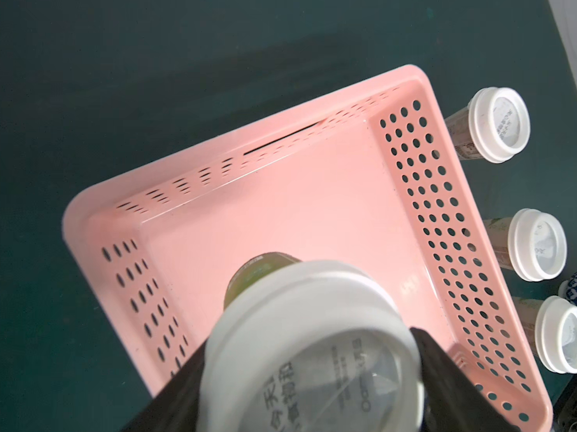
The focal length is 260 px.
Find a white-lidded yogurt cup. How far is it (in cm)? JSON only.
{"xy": [489, 128], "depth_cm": 24.4}
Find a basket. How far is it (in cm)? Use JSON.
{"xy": [338, 180], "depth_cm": 26.0}
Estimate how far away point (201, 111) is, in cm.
21.8
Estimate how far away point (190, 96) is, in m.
0.216
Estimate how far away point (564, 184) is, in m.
0.424
